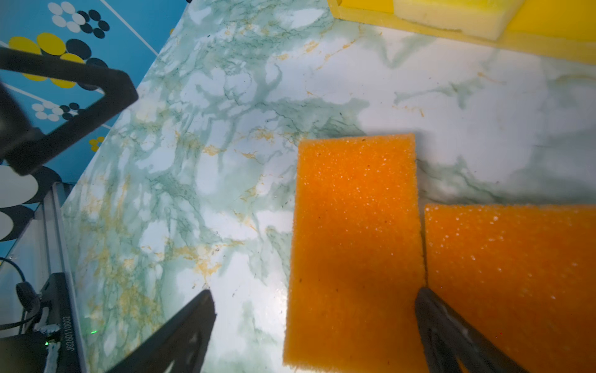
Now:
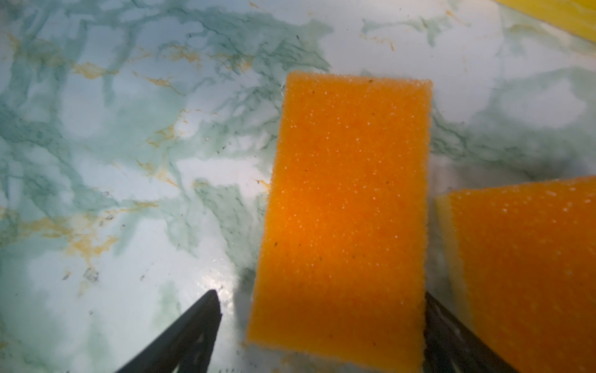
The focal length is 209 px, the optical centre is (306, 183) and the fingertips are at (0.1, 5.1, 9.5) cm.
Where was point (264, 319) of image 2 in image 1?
[296, 344]
